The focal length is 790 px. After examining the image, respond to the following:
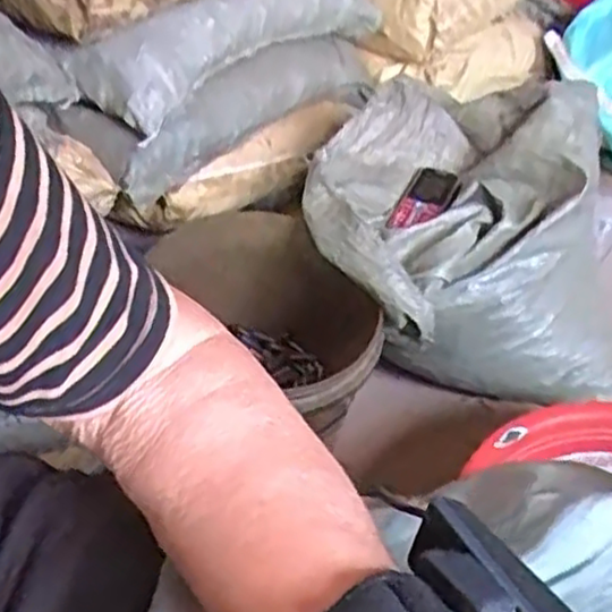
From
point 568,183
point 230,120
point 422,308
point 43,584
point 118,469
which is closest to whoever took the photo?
point 118,469

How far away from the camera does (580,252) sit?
3.363ft

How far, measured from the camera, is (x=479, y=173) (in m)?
0.918

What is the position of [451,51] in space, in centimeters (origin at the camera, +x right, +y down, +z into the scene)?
(22.2, -38.7, 120.8)

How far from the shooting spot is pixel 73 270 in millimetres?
278

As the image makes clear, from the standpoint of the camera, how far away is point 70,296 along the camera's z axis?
11.07 inches

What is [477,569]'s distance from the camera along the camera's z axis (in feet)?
0.827

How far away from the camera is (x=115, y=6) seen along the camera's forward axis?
0.828m

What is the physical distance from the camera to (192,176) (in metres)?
0.942

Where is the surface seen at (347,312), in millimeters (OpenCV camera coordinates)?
(45, 7, 865)

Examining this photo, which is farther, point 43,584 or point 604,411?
point 604,411

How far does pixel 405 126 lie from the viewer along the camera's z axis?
38.24 inches

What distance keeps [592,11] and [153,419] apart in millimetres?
1279

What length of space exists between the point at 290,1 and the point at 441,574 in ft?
2.993

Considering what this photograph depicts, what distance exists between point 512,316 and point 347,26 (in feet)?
1.696

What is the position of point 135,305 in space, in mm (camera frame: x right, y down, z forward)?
(-66, 0, 310)

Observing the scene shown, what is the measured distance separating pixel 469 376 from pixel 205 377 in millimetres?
743

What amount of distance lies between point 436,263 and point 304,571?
24.11 inches

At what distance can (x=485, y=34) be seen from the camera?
54.94 inches

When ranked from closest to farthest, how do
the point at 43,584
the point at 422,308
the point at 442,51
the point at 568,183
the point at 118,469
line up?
the point at 118,469 < the point at 43,584 < the point at 422,308 < the point at 568,183 < the point at 442,51

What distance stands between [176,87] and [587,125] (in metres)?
0.453

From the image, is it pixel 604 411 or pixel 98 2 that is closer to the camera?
pixel 98 2

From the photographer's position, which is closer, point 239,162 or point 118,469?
point 118,469
